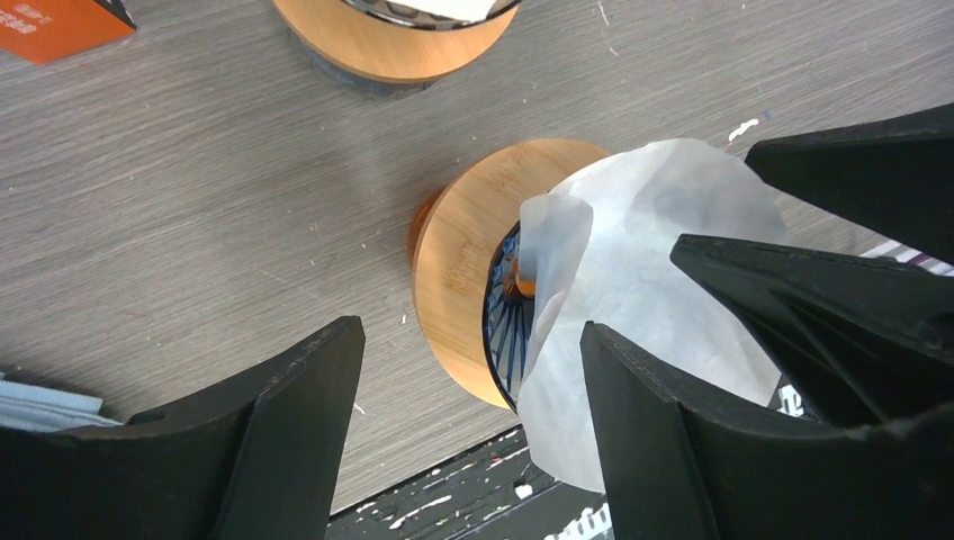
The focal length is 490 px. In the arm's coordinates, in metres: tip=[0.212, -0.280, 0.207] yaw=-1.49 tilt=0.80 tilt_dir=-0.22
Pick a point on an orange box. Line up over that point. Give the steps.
Orange box: at (51, 28)
Where the gripper would land: (434, 303)
Gap right in the image ~ -0.160 m
Gap up in the image ~ 0.121 m
Image right, in the arm's axes = (cos(yaw), sin(yaw)) = (cos(-1.49), sin(-1.49)) = (0.081, -0.997)
Image up, in the arm's axes = (-sin(yaw), cos(yaw)) = (0.997, 0.081)
Move = gap right * image right + gap up * image up = -0.160 * (0.081, -0.997) + 0.121 * (0.997, 0.081) = (0.108, 0.169) m
New position = tip + move = (0.212, -0.280) + (0.108, 0.169) = (0.320, -0.111) m
Distance to move = sqrt(0.108**2 + 0.169**2) = 0.201 m
Lined up already (within 0.02 m)? 0.201 >= 0.02, so no
